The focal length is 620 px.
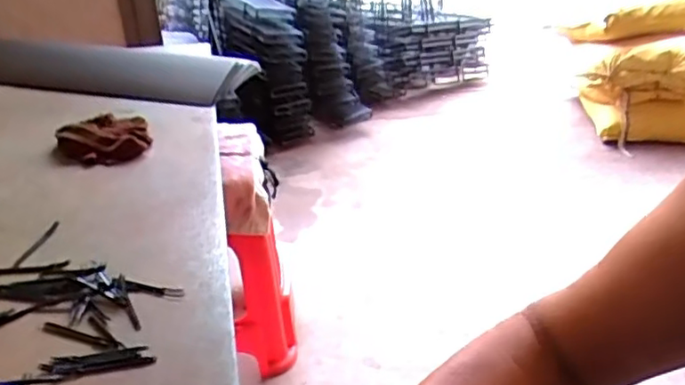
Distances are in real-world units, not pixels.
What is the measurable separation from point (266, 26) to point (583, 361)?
64.16 inches

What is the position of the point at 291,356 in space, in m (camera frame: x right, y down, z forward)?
(-0.112, 0.361, 1.357)

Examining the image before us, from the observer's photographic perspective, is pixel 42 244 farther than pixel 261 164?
No

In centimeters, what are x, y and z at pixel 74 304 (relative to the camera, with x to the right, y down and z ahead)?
(-29.7, 12.5, 69.9)

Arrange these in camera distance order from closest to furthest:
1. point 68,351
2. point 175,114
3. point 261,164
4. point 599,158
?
point 68,351 → point 175,114 → point 261,164 → point 599,158

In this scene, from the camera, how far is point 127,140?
98.3 cm

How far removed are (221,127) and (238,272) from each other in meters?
0.292

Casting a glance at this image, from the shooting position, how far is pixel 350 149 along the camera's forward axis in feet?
6.983

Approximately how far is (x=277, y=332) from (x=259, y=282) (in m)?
0.132

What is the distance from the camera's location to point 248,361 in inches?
51.47

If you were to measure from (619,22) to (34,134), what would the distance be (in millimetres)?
1937

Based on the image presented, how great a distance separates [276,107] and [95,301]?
1.347 meters

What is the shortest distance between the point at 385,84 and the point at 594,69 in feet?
2.500

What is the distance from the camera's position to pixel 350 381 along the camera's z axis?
4.323ft

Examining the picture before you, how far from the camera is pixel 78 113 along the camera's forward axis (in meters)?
1.109

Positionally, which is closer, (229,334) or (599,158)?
(229,334)

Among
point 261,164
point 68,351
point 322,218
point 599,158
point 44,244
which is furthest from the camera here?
point 599,158

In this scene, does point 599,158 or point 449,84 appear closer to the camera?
point 599,158

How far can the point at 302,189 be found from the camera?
1.939m

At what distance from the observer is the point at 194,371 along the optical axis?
613mm

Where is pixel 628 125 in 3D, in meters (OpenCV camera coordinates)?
(1.035, -0.242, 2.197)

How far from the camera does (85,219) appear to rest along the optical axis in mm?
842

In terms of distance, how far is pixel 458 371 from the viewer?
358 millimetres
